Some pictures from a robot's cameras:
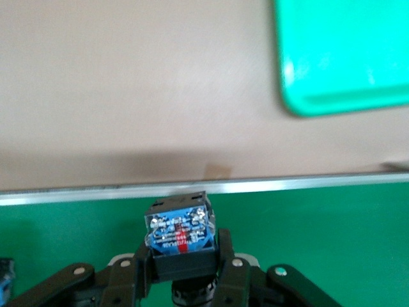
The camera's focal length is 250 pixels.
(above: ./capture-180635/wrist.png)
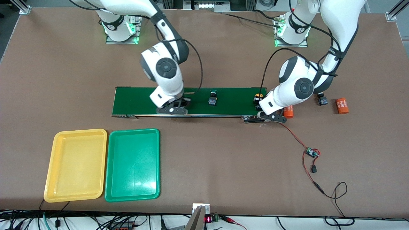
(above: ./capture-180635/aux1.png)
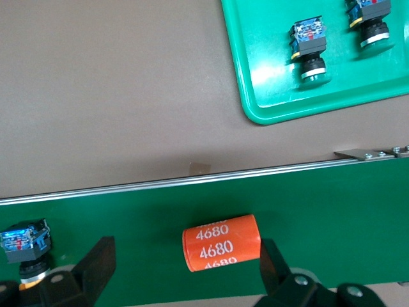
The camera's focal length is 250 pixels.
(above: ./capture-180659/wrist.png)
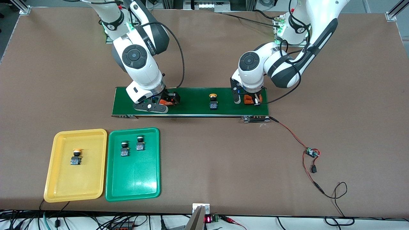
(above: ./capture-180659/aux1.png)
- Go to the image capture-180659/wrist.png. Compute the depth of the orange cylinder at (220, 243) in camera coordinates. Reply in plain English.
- The depth is 9.9 in.
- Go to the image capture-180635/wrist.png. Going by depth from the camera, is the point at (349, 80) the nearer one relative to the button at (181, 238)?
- no
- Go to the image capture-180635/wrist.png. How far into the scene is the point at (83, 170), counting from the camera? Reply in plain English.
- Depth: 10.6 in.
